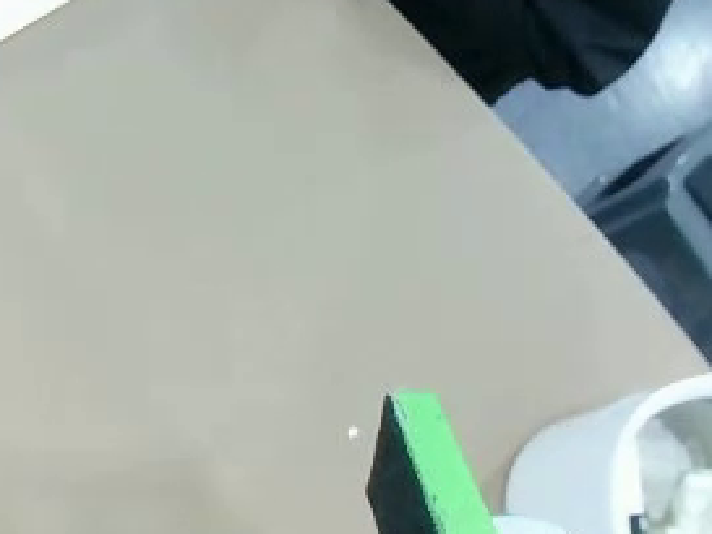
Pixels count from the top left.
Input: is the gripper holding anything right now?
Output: No, I can't see anything held in the gripper.
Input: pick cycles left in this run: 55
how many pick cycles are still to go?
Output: There are 55 pick cycles left.
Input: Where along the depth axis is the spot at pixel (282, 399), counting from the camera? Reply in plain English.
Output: I'd estimate 54.4 cm.
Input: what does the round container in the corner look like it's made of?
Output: Probably plastic
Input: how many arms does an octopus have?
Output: Eight
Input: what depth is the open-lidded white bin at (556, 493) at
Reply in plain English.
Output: Estimated at 49.6 cm.
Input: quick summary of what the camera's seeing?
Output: A mostly bare beige-grey tabletop with a green and black piece at the bottom edge, a round white container in the lower right corner, and dark items beyond the table edge.
